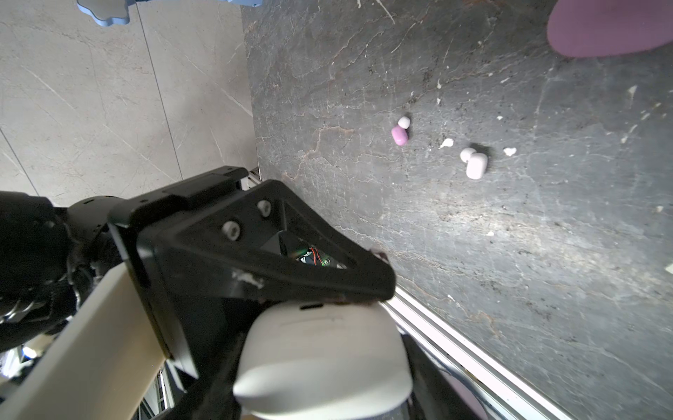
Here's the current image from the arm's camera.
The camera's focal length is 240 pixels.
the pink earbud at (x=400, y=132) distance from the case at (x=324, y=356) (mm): 237
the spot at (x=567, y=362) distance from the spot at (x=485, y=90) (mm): 227
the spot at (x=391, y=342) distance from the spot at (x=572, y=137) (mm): 197
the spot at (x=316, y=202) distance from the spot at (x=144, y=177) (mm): 434
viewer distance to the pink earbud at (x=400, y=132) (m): 0.256
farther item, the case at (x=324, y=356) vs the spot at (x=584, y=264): spot at (x=584, y=264)
